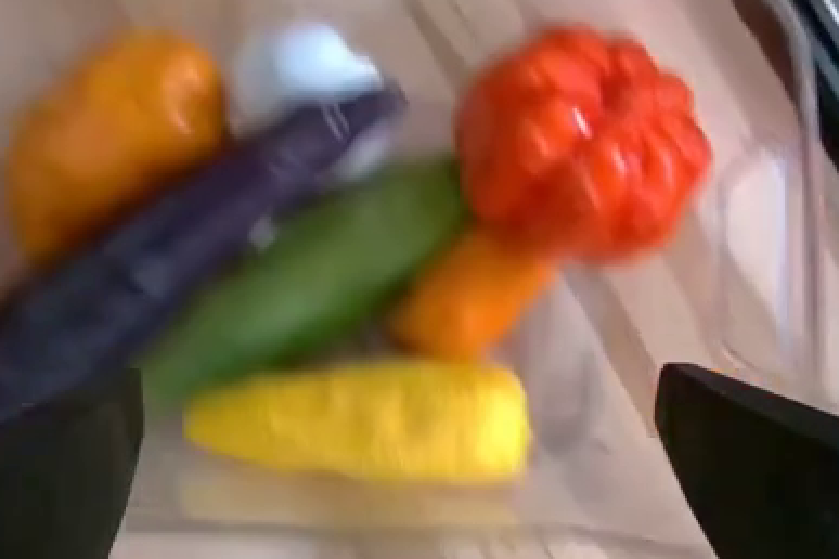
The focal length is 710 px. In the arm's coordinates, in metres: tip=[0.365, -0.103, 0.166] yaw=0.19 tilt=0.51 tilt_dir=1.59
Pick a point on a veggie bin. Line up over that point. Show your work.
Veggie bin: at (768, 209)
Spot straight below the gripper: (341, 386)
Offset right in the picture ≈ 0.196 m
Offset up in the picture ≈ 0.076 m
Picture right, in the arm's axes = (cos(yaw), sin(yaw)) = (cos(0.19), sin(0.19)) = (0.982, 0.189)
Picture up, in the arm's axes = (-sin(yaw), cos(yaw)) = (-0.189, 0.982)
Move = offset right * picture right + offset up * picture up = 0.196 * (0.982, 0.189) + 0.076 * (-0.189, 0.982) = (0.178, 0.112) m
New position = tip + move = (0.365, -0.103) + (0.178, 0.112) = (0.543, 0.009) m
Distance to move = sqrt(0.178^2 + 0.112^2) = 0.210 m
Lined up to begin with (within 0.02 m)? 0.210 >= 0.02, so no
